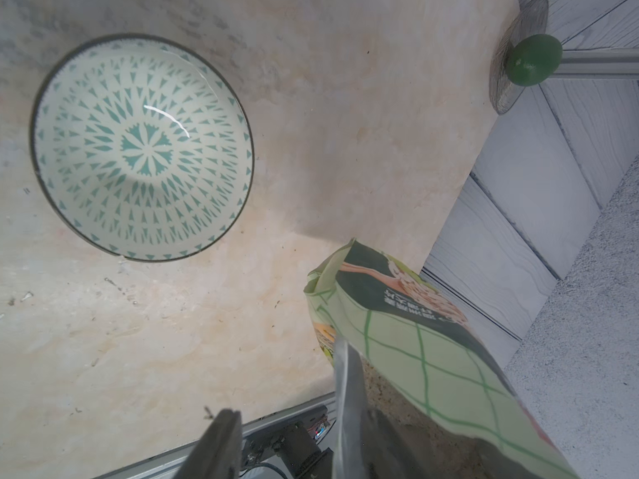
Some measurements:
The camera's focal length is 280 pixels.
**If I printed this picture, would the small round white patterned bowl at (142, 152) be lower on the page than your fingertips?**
no

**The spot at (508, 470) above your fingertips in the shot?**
no

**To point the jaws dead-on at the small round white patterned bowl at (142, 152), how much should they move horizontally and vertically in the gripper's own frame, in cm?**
left: 10.3, then up: 6.1

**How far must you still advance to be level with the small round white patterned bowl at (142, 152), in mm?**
142

